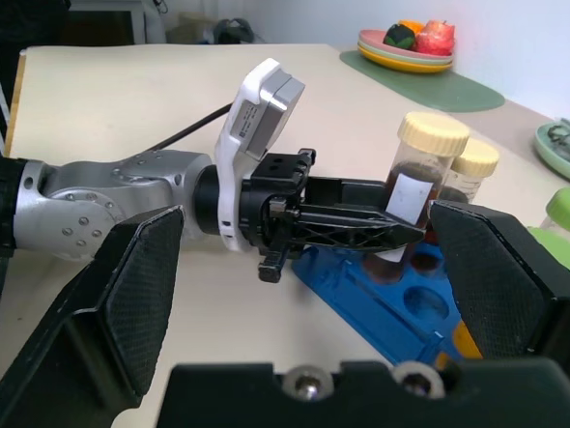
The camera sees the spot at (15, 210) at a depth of 21.1 cm.
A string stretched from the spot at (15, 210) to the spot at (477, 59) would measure 82.6 cm.
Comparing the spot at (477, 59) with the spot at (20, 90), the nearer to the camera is the spot at (20, 90).
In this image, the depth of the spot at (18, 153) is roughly 39.2 cm.
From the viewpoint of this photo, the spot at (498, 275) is 7.5 cm away.
